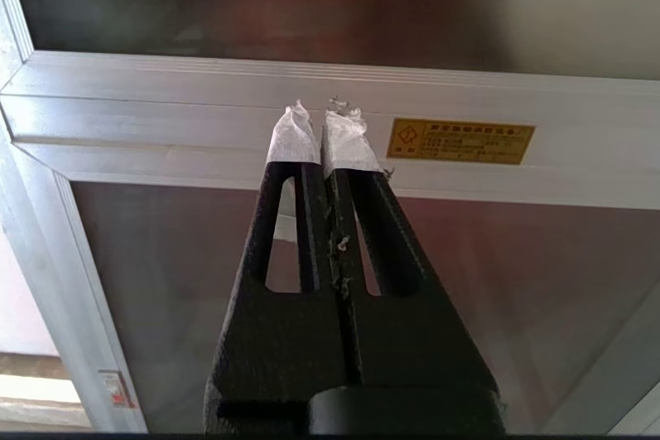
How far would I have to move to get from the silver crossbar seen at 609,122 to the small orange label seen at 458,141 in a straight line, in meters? about 0.094 meters
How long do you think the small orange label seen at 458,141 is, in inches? about 3.6 inches
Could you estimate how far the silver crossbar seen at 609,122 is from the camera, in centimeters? about 33.5 centimeters
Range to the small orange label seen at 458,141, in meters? about 0.348 meters
